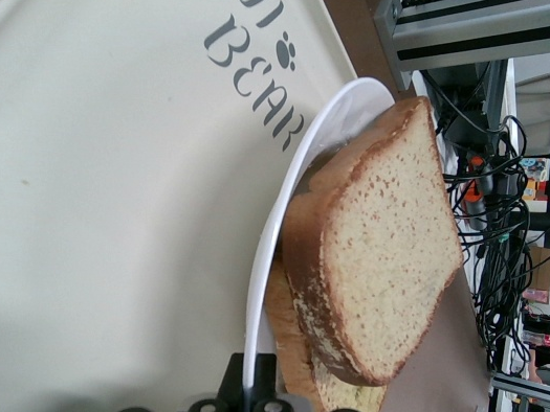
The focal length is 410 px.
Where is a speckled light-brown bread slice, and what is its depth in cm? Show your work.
Position in the image: (372, 253)
Edges: (348, 145), (397, 371)
Span in pixels = √((397 − 348)² + (371 − 145)²) = 231 px
Real span ≈ 10.8 cm
Distance from the camera = focal length × real span ÷ span in pixels = 410 × 10.8 ÷ 231 = 19.2 cm
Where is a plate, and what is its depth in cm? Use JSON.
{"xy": [363, 98], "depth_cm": 19.4}
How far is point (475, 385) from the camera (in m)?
0.932
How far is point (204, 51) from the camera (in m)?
0.175
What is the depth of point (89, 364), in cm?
14.1
